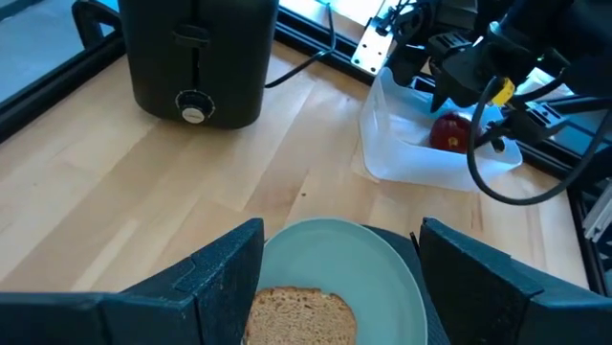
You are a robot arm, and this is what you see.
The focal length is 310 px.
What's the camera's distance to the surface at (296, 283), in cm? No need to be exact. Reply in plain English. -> The surface at (296, 283) is at a depth of 31 centimetres.
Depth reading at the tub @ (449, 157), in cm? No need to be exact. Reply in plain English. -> In this image, the depth of the tub @ (449, 157) is roughly 37 centimetres.
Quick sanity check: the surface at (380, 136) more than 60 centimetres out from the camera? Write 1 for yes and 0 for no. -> 0
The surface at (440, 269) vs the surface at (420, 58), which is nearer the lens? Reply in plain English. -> From the camera's viewpoint, the closer of the surface at (440, 269) and the surface at (420, 58) is the surface at (440, 269).
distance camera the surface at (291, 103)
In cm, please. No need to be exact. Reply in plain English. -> Looking through the camera, the surface at (291, 103) is about 45 centimetres away.
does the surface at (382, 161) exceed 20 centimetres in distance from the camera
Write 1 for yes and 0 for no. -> 1
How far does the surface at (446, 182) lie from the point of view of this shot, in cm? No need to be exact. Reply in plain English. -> The surface at (446, 182) has a depth from the camera of 43 centimetres.
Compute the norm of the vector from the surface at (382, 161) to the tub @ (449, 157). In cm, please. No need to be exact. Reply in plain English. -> Between the surface at (382, 161) and the tub @ (449, 157), the distance is 8 centimetres.
